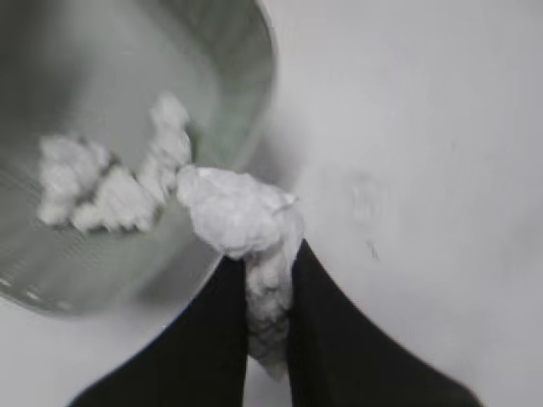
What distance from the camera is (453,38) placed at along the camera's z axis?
10.39 inches

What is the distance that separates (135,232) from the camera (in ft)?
0.770

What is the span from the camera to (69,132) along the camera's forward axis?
9.83 inches

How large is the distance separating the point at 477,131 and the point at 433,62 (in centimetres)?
5.1

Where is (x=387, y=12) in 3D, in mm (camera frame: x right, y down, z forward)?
(72, -111, 265)

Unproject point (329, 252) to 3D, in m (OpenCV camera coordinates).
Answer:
(0.033, 0.038, 0.244)

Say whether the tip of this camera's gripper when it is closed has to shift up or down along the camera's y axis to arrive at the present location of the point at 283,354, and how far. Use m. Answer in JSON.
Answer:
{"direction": "down", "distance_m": 0.020}

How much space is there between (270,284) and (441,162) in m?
0.188

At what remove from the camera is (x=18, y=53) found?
0.251m

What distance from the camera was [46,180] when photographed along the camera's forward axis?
0.785 feet

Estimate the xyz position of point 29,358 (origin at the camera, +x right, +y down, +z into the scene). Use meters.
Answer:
(-0.135, 0.094, 0.232)

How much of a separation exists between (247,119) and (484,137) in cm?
14.5

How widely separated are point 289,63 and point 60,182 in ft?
0.498

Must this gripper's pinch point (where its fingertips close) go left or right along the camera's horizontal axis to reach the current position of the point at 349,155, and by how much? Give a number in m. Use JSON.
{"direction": "right", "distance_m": 0.048}

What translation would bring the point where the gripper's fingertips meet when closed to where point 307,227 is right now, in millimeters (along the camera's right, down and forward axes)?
(21, -2, 125)

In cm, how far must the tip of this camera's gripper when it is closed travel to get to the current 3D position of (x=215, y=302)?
3.7

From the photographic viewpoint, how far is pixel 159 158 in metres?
0.246

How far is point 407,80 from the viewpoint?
0.260 metres

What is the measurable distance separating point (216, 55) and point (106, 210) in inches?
4.35

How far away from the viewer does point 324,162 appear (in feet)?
0.825

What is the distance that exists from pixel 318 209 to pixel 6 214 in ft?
0.566

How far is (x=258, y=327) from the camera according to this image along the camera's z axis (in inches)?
4.15
